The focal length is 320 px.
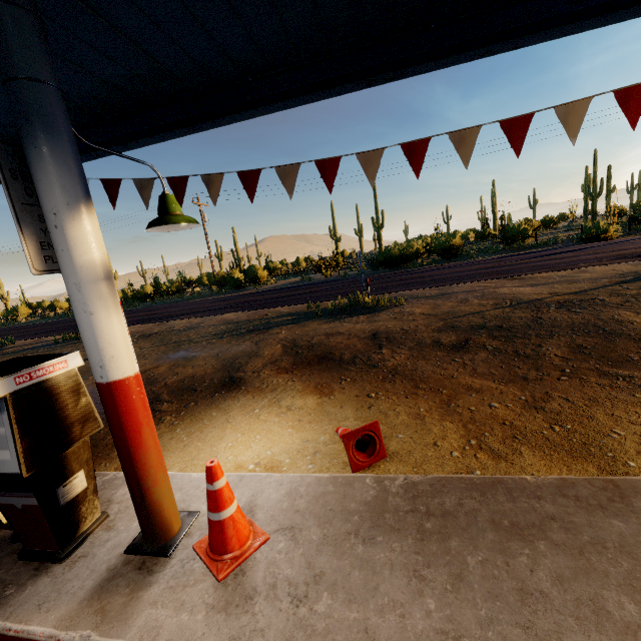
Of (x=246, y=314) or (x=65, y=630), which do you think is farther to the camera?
(x=246, y=314)

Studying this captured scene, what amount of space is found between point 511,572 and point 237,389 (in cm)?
456

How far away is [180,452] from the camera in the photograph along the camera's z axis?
412 cm

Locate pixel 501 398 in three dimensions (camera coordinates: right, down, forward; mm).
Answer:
(2342, 1006, 4152)

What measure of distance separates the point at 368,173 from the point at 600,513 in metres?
3.68

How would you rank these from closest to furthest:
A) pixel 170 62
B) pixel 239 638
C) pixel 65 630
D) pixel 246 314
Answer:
pixel 239 638
pixel 65 630
pixel 170 62
pixel 246 314

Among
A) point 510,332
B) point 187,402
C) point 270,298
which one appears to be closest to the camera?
point 187,402

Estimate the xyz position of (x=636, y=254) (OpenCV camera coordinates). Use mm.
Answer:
(11161, -2317, 11320)

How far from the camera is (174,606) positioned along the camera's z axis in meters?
2.02

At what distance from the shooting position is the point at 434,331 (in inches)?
277

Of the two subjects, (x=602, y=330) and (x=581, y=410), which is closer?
(x=581, y=410)

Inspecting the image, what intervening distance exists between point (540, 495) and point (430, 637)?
1.38 meters

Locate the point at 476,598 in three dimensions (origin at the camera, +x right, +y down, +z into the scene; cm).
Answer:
(88, 158, 182)

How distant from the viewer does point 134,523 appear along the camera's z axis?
109 inches

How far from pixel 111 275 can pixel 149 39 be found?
2310 mm

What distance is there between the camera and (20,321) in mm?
32531

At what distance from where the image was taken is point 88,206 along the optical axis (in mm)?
2084

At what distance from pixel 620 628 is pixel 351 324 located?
7381 millimetres

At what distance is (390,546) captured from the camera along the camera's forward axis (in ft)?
7.24

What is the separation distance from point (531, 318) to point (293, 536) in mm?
6459

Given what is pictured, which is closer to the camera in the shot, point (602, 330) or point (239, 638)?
point (239, 638)

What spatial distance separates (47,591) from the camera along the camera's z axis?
2256mm

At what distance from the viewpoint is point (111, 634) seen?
6.28ft
